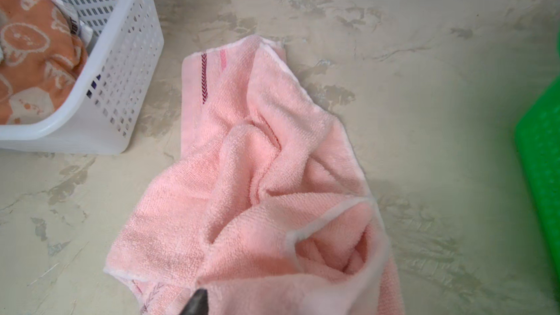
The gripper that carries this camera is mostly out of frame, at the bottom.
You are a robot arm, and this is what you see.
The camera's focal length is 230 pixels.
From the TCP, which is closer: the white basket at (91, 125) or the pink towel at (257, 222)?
The pink towel.
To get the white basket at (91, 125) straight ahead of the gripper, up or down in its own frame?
Up.
